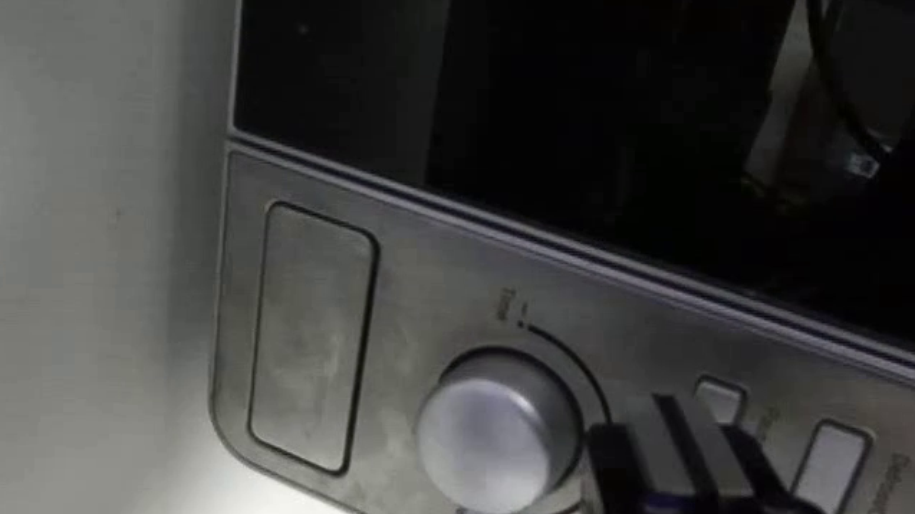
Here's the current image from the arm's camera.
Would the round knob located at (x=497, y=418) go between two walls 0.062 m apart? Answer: yes
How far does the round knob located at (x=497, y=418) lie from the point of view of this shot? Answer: 20.0 cm
